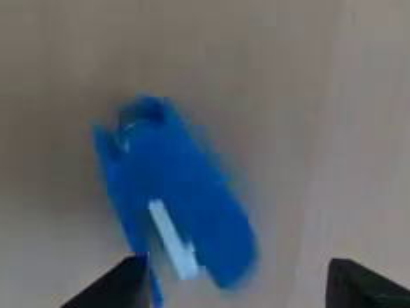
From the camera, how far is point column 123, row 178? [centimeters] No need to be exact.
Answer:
11 centimeters
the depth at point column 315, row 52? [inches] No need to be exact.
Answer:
5 inches
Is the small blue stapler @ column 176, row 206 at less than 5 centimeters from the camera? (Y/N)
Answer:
N
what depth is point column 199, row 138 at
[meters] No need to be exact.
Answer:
0.12 meters
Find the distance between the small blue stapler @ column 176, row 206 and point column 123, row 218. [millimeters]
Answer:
11 millimeters
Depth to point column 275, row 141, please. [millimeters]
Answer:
124 millimeters
